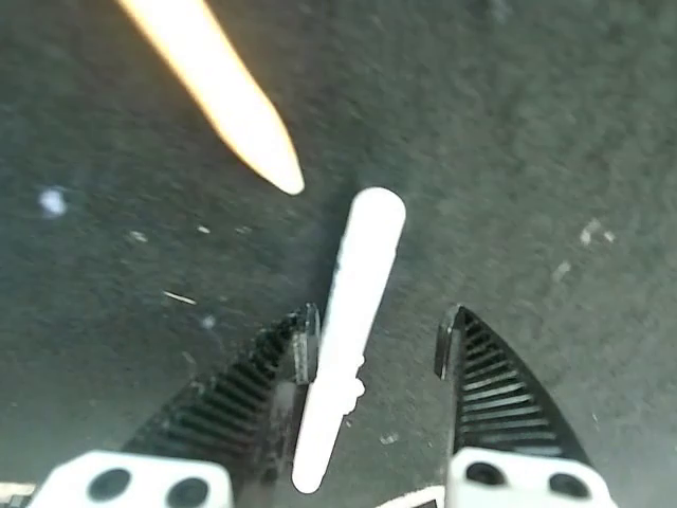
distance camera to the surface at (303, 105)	11.1 cm
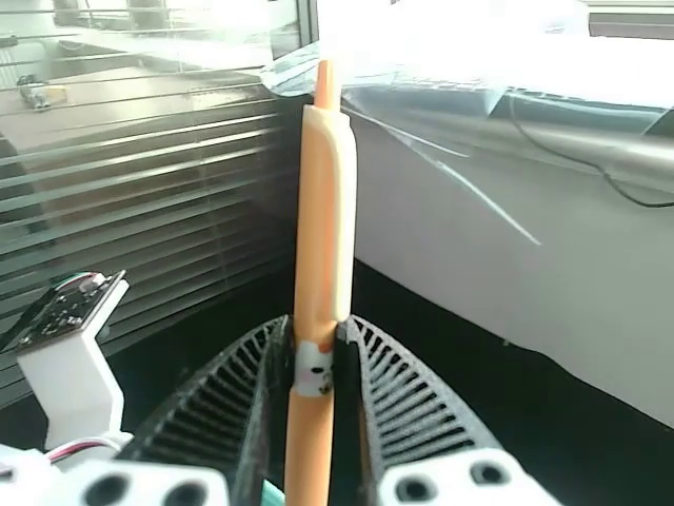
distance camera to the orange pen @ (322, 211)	12.7 cm
